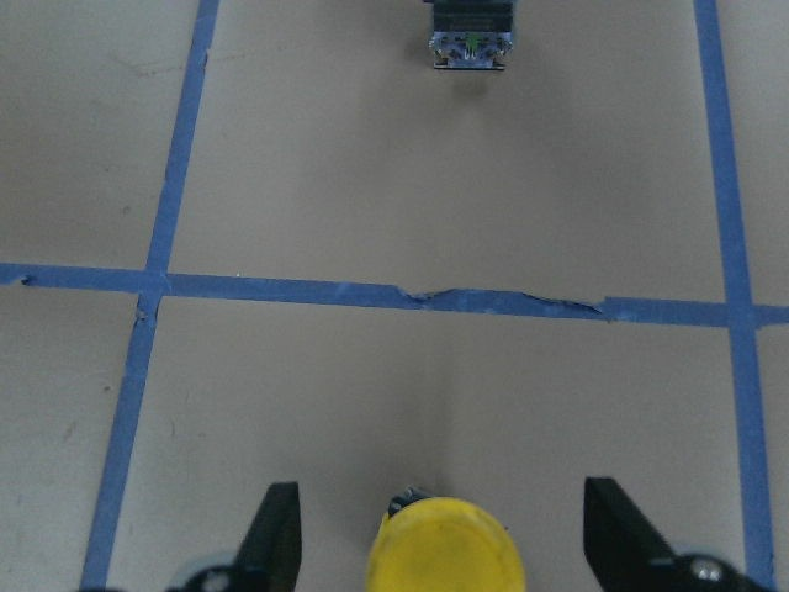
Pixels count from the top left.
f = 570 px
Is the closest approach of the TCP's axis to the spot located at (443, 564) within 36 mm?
yes
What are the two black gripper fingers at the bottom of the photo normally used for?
They are normally used for grasping and holding objects.
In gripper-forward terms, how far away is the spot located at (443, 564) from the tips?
10 mm
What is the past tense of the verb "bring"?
Brought
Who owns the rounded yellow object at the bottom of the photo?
I can't tell who owns it from the photo.
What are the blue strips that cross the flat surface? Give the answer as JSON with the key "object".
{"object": "tape"}
